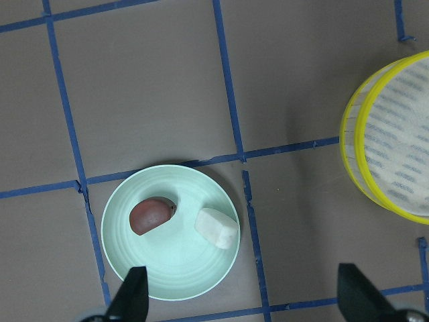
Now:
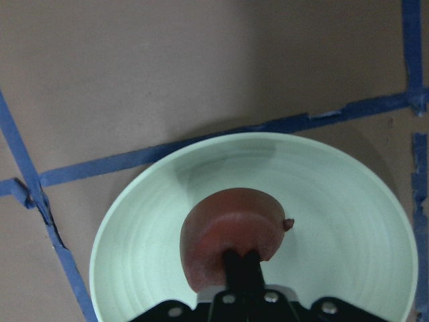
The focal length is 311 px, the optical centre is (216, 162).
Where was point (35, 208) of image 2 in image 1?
[82, 193]
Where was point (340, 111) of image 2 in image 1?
[211, 159]
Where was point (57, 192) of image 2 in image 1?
[93, 187]
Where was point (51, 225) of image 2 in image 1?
[87, 202]
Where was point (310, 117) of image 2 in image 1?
[199, 161]
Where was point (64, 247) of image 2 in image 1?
[91, 213]
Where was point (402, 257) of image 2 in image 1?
[235, 222]
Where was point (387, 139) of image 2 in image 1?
[231, 172]
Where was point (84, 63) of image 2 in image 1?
[112, 135]
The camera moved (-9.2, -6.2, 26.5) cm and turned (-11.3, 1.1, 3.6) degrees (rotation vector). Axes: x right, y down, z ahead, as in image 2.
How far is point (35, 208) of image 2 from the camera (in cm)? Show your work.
Match in image 1: (82, 193)
Lens distortion: small
With the camera's turn undone = (82, 193) rotated by (11.3, -1.1, -3.6) degrees = (76, 140)
Shift in y = 140 - 208 = -68 px
Pixels from centre = 140 - 162 = -22 px
Depth = (focal length * move down - pixels from centre * move ahead) / shift = (311 * (-6.2) - (-22) * 26.5) / (-68) = (-1928.2 - (-583)) / (-68) = -1345.2 / (-68) = 19.8 cm
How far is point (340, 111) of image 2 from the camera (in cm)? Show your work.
Match in image 1: (211, 159)
Lens distortion: small
With the camera's turn undone = (211, 159) rotated by (11.3, -1.1, -3.6) degrees = (203, 97)
Shift in x = 203 - 340 = -137 px
Pixels from centre = 203 - 216 = -13 px
Depth = (focal length * move right - pixels from centre * move ahead) / shift = (311 * (-9.2) - (-13) * 26.5) / (-137) = (-2861.2 - (-344.5)) / (-137) = -2516.7 / (-137) = 18.4 cm
